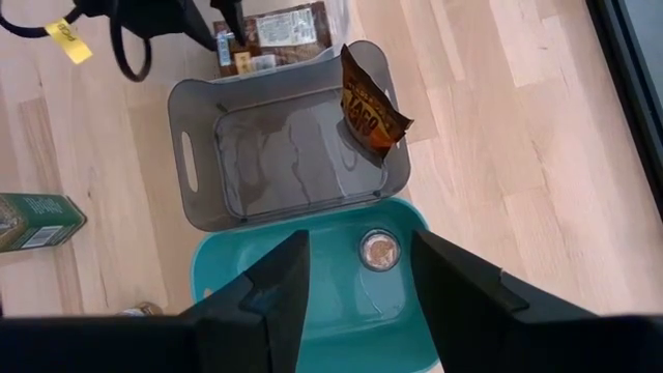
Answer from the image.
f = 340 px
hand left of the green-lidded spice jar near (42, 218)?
no
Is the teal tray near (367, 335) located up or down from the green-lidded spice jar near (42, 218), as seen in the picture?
down
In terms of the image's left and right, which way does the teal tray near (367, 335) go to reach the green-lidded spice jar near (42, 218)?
left
